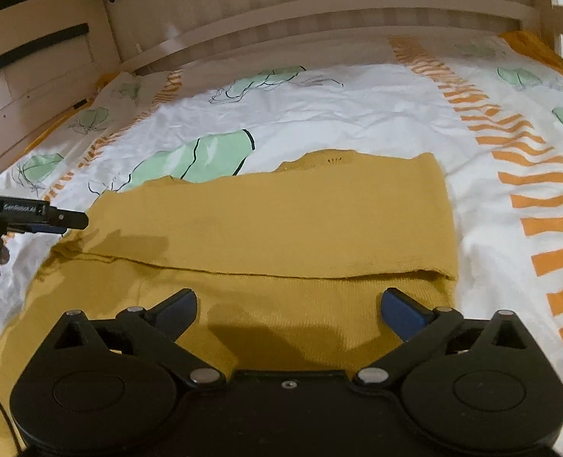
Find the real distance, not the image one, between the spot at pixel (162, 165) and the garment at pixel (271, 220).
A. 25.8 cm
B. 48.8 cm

A

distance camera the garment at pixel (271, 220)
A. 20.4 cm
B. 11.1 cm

A

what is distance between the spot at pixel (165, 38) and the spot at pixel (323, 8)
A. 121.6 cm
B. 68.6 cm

B

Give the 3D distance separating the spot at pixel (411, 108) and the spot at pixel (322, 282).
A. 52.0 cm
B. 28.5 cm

B

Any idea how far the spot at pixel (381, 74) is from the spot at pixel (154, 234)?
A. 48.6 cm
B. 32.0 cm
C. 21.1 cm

A

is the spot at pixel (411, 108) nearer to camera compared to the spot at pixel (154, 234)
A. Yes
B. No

B

